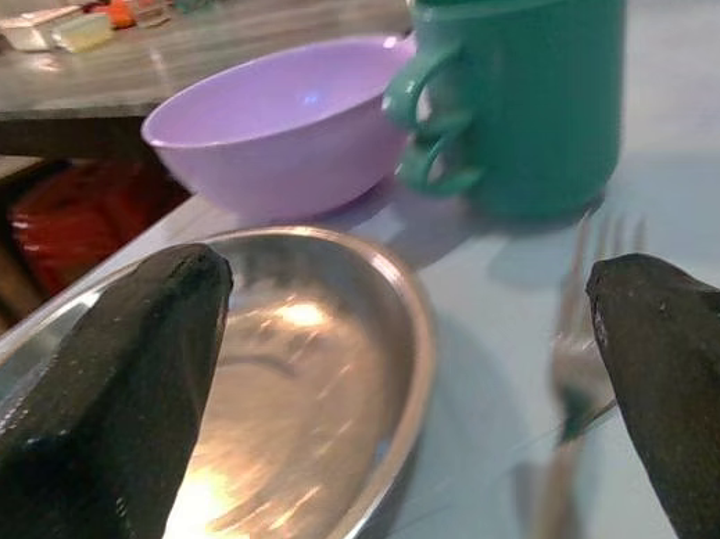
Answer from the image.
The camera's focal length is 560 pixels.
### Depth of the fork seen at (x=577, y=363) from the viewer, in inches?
6.6

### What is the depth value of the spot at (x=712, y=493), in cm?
6.6

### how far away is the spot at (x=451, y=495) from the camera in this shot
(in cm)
15.0

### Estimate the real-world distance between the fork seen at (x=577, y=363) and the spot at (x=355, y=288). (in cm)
7.7

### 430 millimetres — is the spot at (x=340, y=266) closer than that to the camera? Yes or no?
Yes.

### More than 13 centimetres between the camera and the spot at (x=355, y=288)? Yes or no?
Yes.

